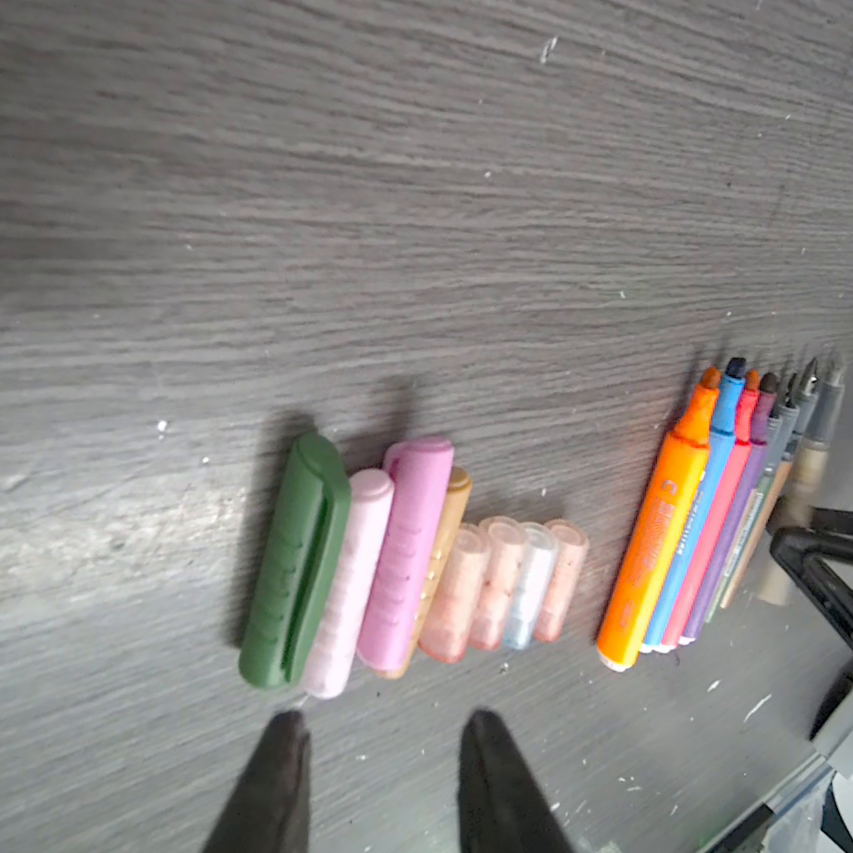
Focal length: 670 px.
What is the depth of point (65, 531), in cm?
12.8
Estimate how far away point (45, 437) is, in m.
0.12
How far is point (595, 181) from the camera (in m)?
0.18
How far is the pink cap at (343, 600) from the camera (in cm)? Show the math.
Actual size: about 5.8 cm
Edge pixels: (321, 697), (375, 470)
Size in the image = sqrt((375 - 321)^2 + (697 - 470)^2) = 233 px
Distance from the camera = focal length * actual size / size in the image = 670 * 5.8 / 233 = 16.7 cm
